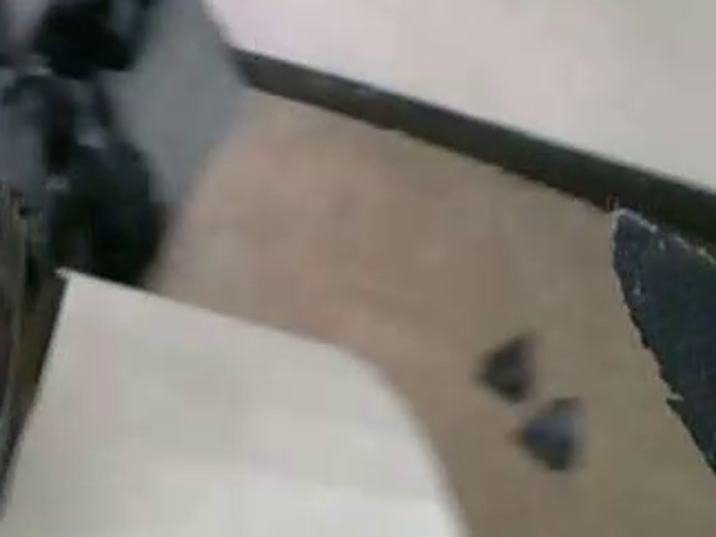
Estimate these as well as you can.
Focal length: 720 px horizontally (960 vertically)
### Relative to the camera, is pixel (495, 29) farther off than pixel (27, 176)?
No

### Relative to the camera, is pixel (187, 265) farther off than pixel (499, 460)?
Yes

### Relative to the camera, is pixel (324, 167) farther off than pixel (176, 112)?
No

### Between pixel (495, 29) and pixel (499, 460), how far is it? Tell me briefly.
~10 inches

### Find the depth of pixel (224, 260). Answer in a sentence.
That's 34 inches.

